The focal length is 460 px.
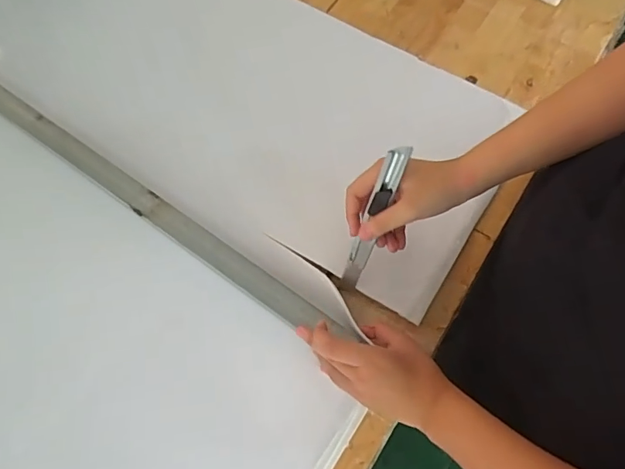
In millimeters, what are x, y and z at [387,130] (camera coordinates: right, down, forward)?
(102, -141, 623)

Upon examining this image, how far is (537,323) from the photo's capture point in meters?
0.365

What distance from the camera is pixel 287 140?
0.635 meters

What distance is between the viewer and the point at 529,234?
411 mm

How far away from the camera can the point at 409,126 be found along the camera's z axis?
617 millimetres

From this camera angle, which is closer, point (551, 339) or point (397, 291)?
point (551, 339)

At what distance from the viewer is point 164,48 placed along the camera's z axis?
0.589 m

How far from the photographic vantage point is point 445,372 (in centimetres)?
41.7

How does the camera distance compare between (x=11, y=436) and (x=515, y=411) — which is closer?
(x=515, y=411)

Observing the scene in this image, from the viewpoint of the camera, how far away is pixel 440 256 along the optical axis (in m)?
0.502

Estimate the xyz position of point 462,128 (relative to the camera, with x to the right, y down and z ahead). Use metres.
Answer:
(0.199, -0.142, 0.611)

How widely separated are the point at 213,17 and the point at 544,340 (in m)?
0.548

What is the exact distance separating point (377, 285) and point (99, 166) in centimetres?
35.5

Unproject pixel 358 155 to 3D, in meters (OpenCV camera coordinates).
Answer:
(0.064, -0.111, 0.641)

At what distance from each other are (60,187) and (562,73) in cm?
73.2

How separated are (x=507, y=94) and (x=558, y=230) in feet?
0.985

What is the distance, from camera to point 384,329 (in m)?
0.445

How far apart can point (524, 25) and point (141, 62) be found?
1.682 feet

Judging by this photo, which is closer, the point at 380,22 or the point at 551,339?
the point at 551,339

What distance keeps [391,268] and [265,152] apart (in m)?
0.261

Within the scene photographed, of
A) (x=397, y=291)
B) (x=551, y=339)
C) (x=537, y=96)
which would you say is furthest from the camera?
(x=537, y=96)

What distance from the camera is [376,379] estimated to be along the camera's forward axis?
39.2 centimetres

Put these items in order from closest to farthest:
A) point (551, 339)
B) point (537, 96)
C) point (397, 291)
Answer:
point (551, 339), point (397, 291), point (537, 96)
